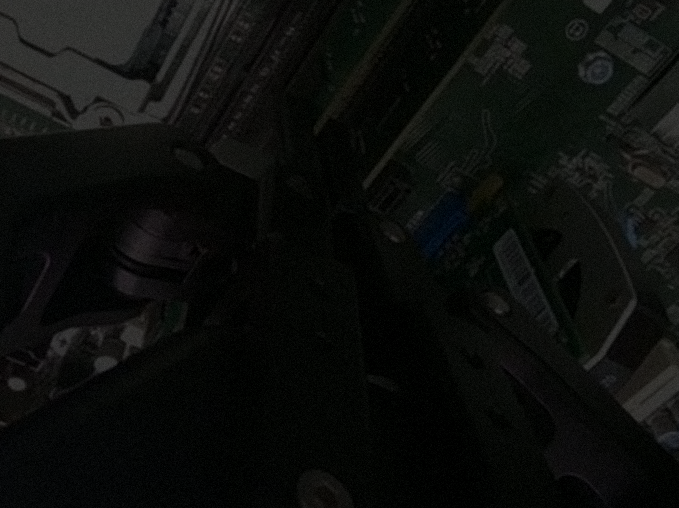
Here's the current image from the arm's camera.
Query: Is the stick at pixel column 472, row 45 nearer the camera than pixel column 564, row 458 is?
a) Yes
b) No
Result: b
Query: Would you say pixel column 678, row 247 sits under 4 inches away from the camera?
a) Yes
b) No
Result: b
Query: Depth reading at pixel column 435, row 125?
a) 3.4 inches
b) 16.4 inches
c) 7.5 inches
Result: c
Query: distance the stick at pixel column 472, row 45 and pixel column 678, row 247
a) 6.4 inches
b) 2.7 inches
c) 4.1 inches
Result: c
